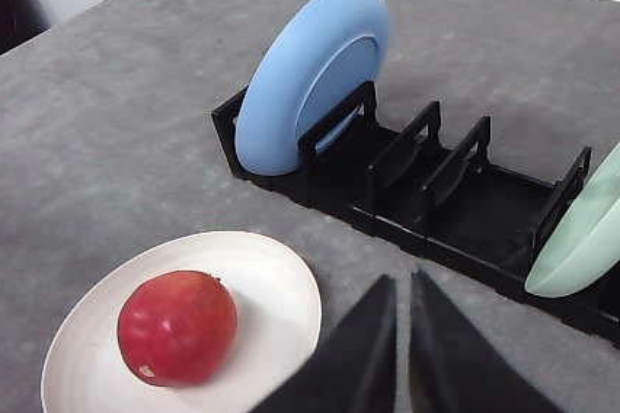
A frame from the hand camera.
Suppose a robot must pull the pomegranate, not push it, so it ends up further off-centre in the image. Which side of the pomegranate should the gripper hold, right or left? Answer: left
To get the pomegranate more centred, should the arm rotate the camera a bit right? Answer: no
